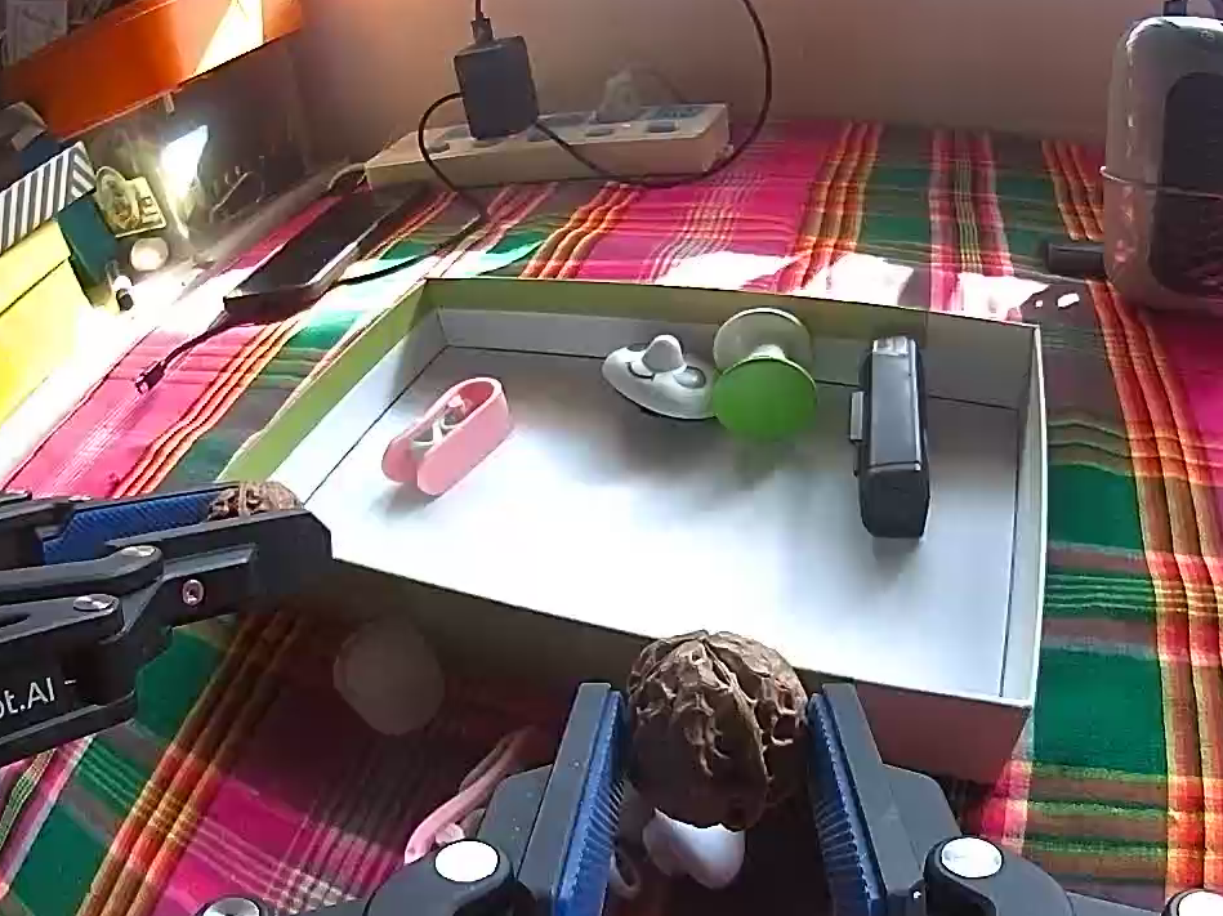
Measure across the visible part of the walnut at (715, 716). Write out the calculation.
Physical size ≈ 2.8 cm
Endpoints: (712, 825), (719, 633)
Size in the image = sqrt((719 - 712)^2 + (825 - 633)^2) = 192 px
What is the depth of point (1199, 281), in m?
0.281
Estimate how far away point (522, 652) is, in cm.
19.0
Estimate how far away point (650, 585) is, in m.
0.224
